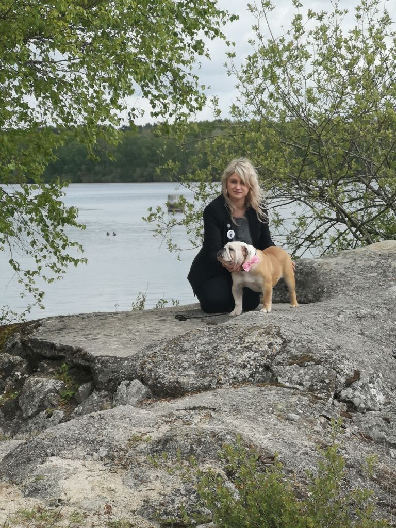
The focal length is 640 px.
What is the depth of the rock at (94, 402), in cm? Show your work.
Endpoints: (71, 413), (112, 403)
Real size: about 37.9 cm
Size in pixels = sqrt((112 - 71)^2 + (413 - 403)^2) = 42 px
Distance = focal length * real size / size in pixels = 640 * 37.9 / 42 = 577.5 cm
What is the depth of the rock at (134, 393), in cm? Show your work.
Endpoints: (113, 394), (151, 394)
Real size: about 33.0 cm
Size in pixels = 151 - 113 = 38 px
Distance = focal length * real size / size in pixels = 640 * 33.0 / 38 = 555.8 cm
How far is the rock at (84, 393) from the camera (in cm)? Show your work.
Endpoints: (75, 400), (92, 383)
Real size: about 22.6 cm
Size in pixels = sqrt((92 - 75)^2 + (400 - 383)^2) = 24 px
Distance = focal length * real size / size in pixels = 640 * 22.6 / 24 = 602.7 cm
